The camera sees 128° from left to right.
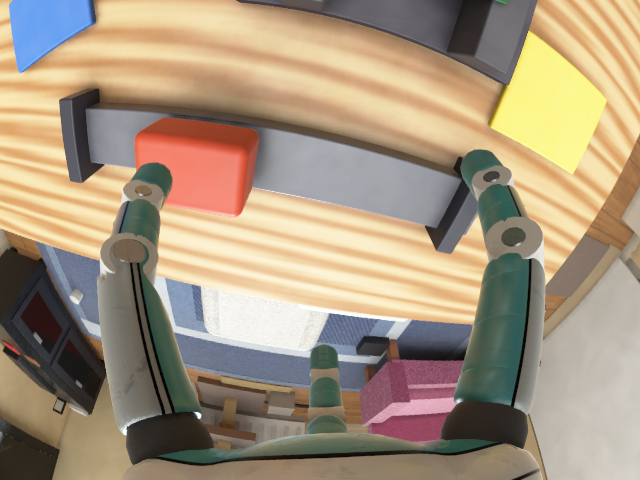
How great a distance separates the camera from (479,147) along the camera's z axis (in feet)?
0.815

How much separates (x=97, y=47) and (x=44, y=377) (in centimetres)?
283.8

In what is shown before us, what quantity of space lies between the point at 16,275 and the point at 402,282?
2.452 meters

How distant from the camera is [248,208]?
29.5cm

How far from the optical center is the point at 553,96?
19.6 cm

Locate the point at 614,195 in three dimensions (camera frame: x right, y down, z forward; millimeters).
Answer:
(1859, -281, 1115)

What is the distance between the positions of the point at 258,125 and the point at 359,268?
0.207 meters

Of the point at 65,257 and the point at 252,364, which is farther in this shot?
the point at 252,364

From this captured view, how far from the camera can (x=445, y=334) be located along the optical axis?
1.825 metres

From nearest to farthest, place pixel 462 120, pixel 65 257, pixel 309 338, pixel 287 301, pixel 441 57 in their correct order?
1. pixel 441 57
2. pixel 462 120
3. pixel 287 301
4. pixel 309 338
5. pixel 65 257

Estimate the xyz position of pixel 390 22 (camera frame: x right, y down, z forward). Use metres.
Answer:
(0.053, -0.163, 0.168)

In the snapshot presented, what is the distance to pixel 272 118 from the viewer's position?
0.237 metres

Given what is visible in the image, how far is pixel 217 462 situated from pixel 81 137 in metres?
0.305

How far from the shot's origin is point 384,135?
24.7cm

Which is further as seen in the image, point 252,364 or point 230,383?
point 230,383

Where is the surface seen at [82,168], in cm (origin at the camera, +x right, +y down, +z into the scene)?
(-23.9, -7.2, 21.4)

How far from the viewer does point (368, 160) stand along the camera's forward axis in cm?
23.6

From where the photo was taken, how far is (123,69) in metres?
0.195

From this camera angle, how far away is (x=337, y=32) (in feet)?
0.625

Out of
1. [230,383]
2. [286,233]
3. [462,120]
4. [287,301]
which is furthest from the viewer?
[230,383]

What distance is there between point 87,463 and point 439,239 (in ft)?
13.230

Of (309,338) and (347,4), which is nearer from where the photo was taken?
(347,4)

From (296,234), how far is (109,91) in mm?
257
